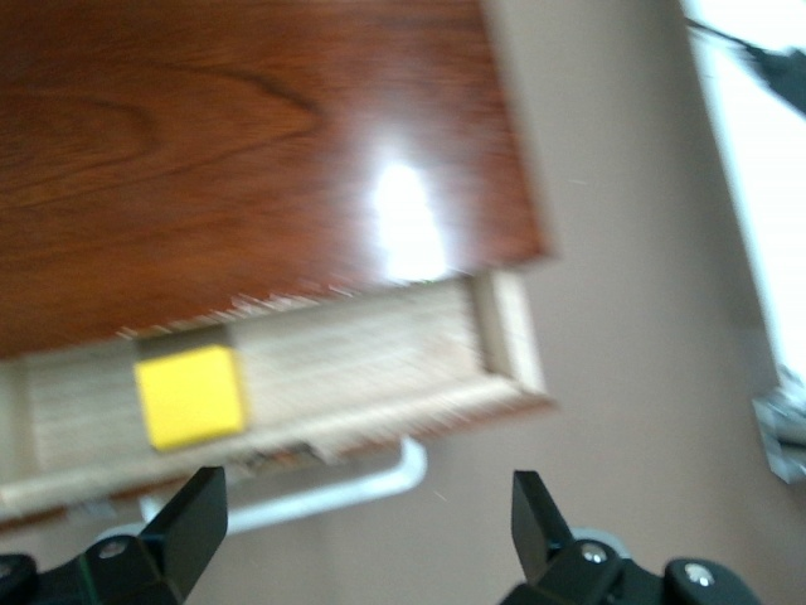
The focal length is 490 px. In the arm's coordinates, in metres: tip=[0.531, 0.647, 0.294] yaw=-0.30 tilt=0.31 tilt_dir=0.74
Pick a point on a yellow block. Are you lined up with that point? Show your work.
Yellow block: pixel (189, 397)
Where the gripper would land: (353, 441)
Offset right in the image ≈ -0.092 m
Offset up in the image ≈ 0.025 m
Image right, in the arm's axes = (cos(yaw), sin(yaw)) = (cos(-0.30), sin(-0.30)) = (0.955, -0.296)
Image up, in the arm's axes = (-sin(yaw), cos(yaw)) = (0.296, 0.955)
Move = offset right · image right + offset up · image up = -0.092 · (0.955, -0.296) + 0.025 · (0.296, 0.955) = (-0.080, 0.051) m
Goal = tip + move = (0.531, 0.647) + (-0.080, 0.051) = (0.451, 0.698) m
Distance to move = √((-0.080)² + 0.051²) = 0.095 m
Lined up (within 0.02 m)? 0.095 ≥ 0.02, so no
